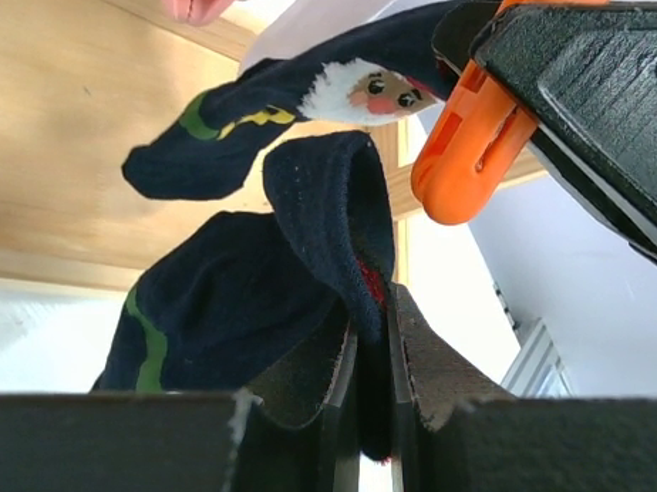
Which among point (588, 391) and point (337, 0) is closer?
point (337, 0)

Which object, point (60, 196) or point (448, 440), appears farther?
point (60, 196)

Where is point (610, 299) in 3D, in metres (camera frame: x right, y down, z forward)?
(0.365, 0.069, 0.691)

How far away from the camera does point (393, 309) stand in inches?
4.76

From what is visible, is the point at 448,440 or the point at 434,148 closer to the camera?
the point at 448,440

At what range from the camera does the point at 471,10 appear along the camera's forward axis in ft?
0.41

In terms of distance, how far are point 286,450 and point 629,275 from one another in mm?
722

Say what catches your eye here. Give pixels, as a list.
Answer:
- sock [250,295]

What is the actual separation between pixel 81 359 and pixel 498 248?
548 mm

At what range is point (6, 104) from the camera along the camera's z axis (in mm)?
372

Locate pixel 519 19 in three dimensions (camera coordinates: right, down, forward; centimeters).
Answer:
(3.5, -4.2, 9.8)

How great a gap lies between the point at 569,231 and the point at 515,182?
0.29m

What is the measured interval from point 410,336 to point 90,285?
0.930ft

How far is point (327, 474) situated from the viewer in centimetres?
5.5

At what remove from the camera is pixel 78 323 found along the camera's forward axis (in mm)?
380

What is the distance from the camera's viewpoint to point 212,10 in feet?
0.37

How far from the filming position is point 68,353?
37.3 centimetres

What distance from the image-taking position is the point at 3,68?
374 millimetres
